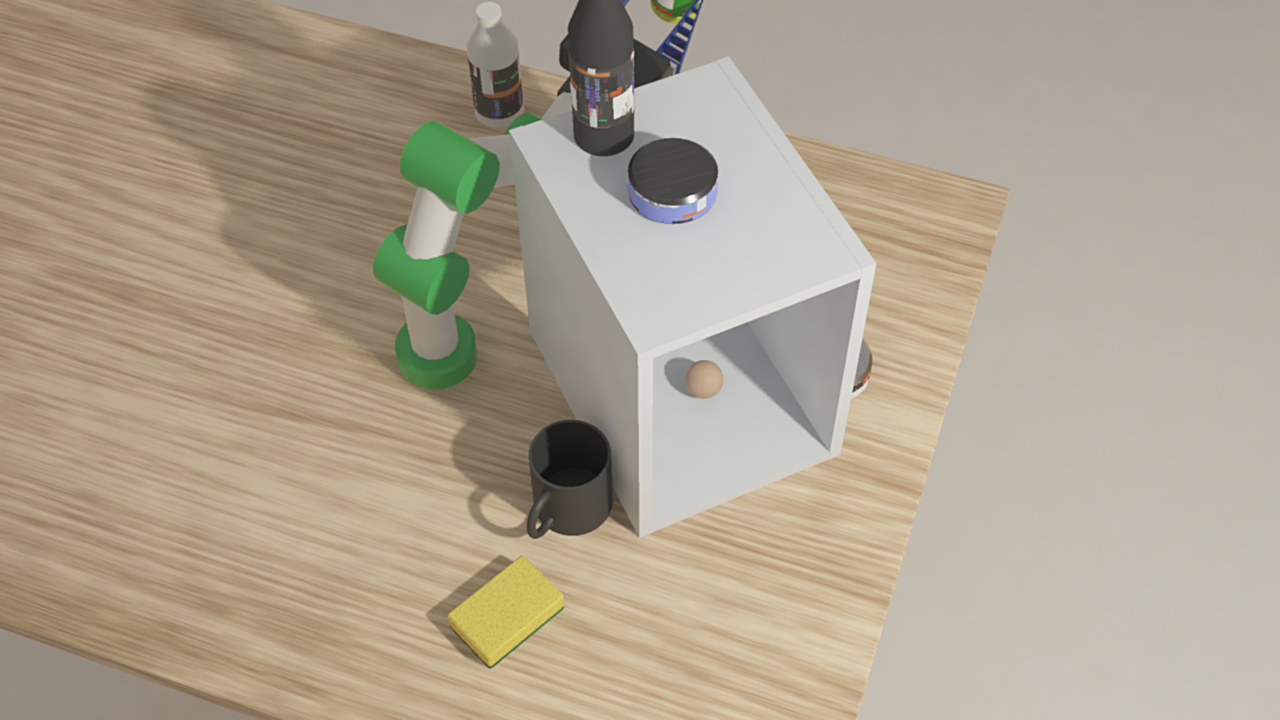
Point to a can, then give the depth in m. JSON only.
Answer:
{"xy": [672, 180], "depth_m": 1.460}

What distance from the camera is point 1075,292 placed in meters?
2.835

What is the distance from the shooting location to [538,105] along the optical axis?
6.643ft

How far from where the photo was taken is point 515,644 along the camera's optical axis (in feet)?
5.176

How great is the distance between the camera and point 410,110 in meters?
2.021

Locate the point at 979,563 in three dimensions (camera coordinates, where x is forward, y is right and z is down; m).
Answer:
(2.519, 0.543, 0.325)

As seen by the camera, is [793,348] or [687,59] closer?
[793,348]

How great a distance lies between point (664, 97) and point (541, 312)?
0.942 feet

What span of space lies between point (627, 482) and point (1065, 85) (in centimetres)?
187.0

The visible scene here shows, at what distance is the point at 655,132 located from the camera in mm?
1544

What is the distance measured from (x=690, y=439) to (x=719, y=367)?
0.087 m

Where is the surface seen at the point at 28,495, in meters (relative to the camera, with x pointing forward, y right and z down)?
(1.692, -0.657, 0.146)

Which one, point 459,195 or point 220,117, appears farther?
point 220,117

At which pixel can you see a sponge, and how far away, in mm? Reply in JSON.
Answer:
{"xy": [506, 611], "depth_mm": 1579}

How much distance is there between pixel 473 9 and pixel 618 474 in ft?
6.106

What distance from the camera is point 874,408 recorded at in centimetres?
175.3

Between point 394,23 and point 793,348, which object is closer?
point 793,348

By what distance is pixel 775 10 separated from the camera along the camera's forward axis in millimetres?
3265

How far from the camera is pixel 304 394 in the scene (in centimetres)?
176.7
